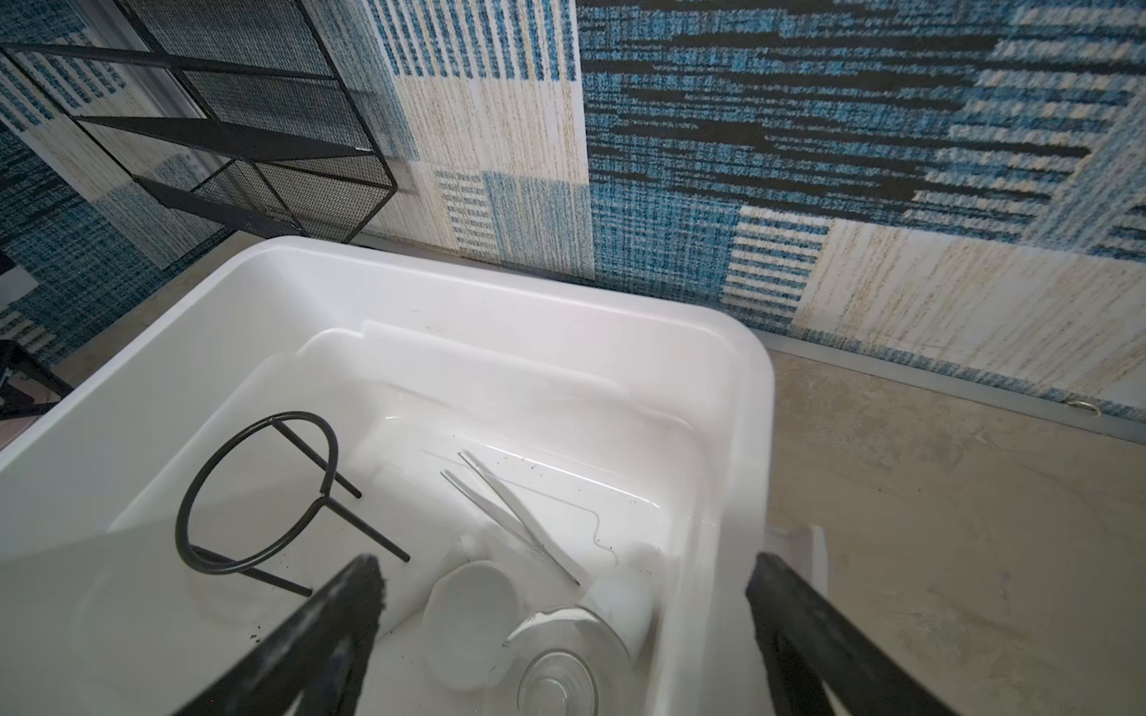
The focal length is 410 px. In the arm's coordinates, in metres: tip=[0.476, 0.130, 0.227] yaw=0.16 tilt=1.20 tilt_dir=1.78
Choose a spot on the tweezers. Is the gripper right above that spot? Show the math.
Tweezers: at (515, 518)
Spot straight below the gripper: (600, 666)
Offset right in the picture ≈ -0.062 m
Offset up in the picture ≈ 0.093 m
Picture right, in the arm's axes = (cos(yaw), sin(yaw)) = (cos(0.16), sin(0.16)) = (0.987, 0.159)
Picture up, in the arm's axes = (-sin(yaw), cos(yaw)) = (-0.159, 0.987)
Move = offset right * picture right + offset up * picture up = -0.062 * (0.987, 0.159) + 0.093 * (-0.159, 0.987) = (-0.076, 0.082) m
Goal = tip + move = (0.476, 0.130) + (-0.076, 0.082) = (0.400, 0.212) m
Distance to move = sqrt((-0.076)^2 + 0.082^2) = 0.112 m
Lined up (within 0.02 m)? 0.112 >= 0.02, so no
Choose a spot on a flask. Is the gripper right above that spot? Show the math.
Flask: at (558, 676)
Spot straight below the gripper: (600, 666)
Offset right in the picture ≈ -0.020 m
Offset up in the picture ≈ -0.004 m
Picture right, in the arm's axes = (cos(yaw), sin(yaw)) = (cos(0.16), sin(0.16)) = (0.987, 0.159)
Picture up, in the arm's axes = (-sin(yaw), cos(yaw)) = (-0.159, 0.987)
Move = offset right * picture right + offset up * picture up = -0.020 * (0.987, 0.159) + (-0.004) * (-0.159, 0.987) = (-0.019, -0.007) m
Goal = tip + move = (0.476, 0.130) + (-0.019, -0.007) = (0.457, 0.123) m
Distance to move = sqrt((-0.019)^2 + (-0.007)^2) = 0.02025 m
Lined up (within 0.02 m)? 0.02025 >= 0.02, so no
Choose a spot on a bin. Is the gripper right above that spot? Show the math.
Bin: at (744, 446)
Spot straight below the gripper: (600, 666)
Offset right in the picture ≈ 0.062 m
Offset up in the picture ≈ 0.047 m
Picture right, in the arm's axes = (cos(yaw), sin(yaw)) = (cos(0.16), sin(0.16)) = (0.987, 0.159)
Picture up, in the arm's axes = (-sin(yaw), cos(yaw)) = (-0.159, 0.987)
Move = offset right * picture right + offset up * picture up = 0.062 * (0.987, 0.159) + 0.047 * (-0.159, 0.987) = (0.054, 0.056) m
Goal = tip + move = (0.476, 0.130) + (0.054, 0.056) = (0.530, 0.186) m
Distance to move = sqrt(0.054^2 + 0.056^2) = 0.078 m
Lined up (within 0.02 m)? 0.078 >= 0.02, so no
